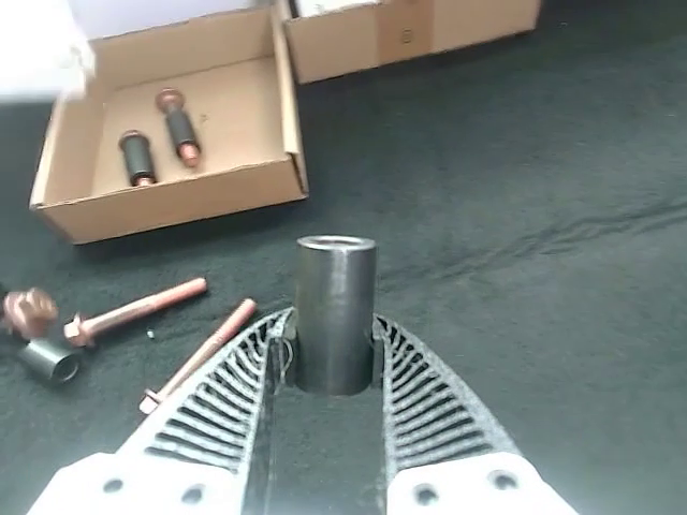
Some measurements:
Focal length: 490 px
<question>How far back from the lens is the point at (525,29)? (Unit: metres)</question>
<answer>About 0.381 m from the camera.</answer>
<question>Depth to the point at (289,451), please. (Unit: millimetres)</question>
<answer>I'd estimate 236 mm.</answer>
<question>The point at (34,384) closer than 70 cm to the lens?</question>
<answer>yes</answer>
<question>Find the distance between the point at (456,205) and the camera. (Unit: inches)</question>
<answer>Close to 11.9 in.</answer>
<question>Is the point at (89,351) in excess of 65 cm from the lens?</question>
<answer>no</answer>
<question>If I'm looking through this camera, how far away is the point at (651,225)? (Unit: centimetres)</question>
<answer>Around 27.3 cm.</answer>
